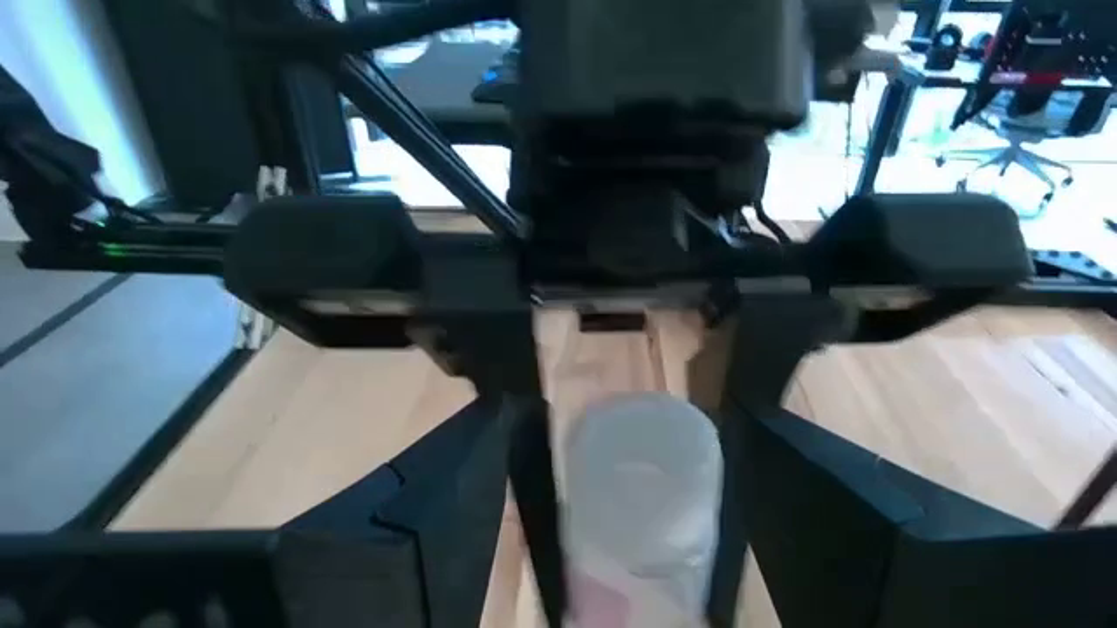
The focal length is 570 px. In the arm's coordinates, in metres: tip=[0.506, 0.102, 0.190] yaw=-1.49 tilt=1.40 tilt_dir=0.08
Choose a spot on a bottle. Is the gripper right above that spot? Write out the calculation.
Bottle: pixel (641, 452)
Spot straight below the gripper: (616, 518)
Error right in the picture ≈ 0.006 m
Error up in the picture ≈ 0.011 m
Picture right, in the arm's axes = (cos(yaw), sin(yaw)) = (cos(-1.49), sin(-1.49)) = (0.081, -0.997)
Picture up, in the arm's axes = (-sin(yaw), cos(yaw)) = (0.997, 0.081)
Move = error right * picture right + error up * picture up = 0.006 * (0.081, -0.997) + 0.011 * (0.997, 0.081) = (0.011, -0.005) m
New position = tip + move = (0.506, 0.102) + (0.011, -0.005) = (0.517, 0.097) m
Distance to move = sqrt(0.011^2 + (-0.005)^2) = 0.012 m
Lined up (within 0.02 m)? 0.012 < 0.02, so yes
